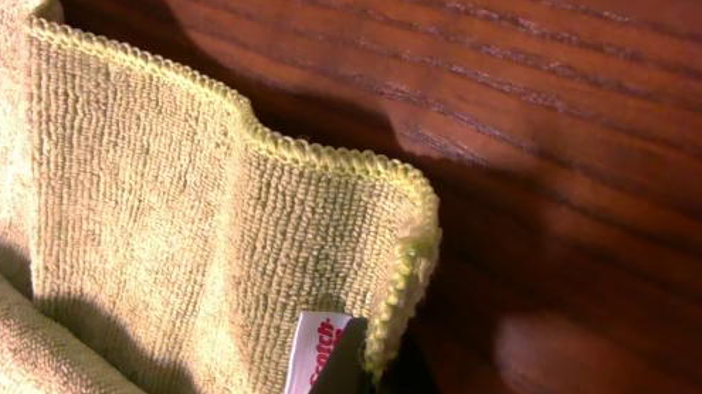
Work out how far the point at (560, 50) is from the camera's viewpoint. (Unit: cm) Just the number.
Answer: 8
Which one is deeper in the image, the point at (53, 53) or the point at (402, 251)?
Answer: point at (53, 53)
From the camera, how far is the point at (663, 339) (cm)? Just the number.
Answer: 7
